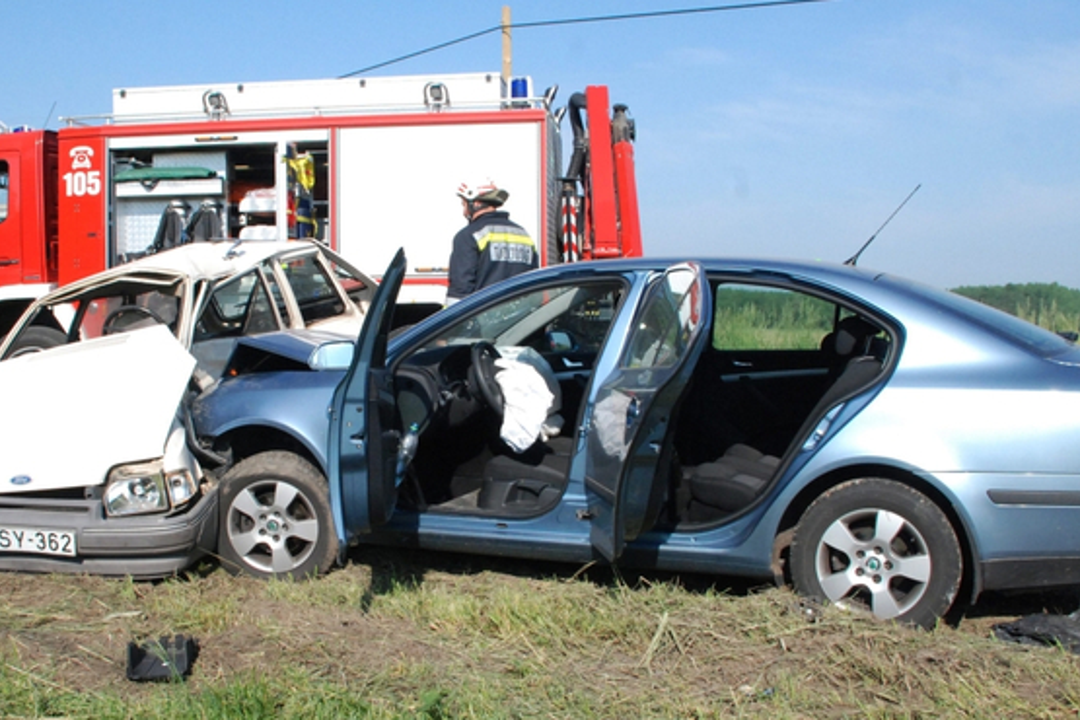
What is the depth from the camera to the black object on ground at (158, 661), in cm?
358.2
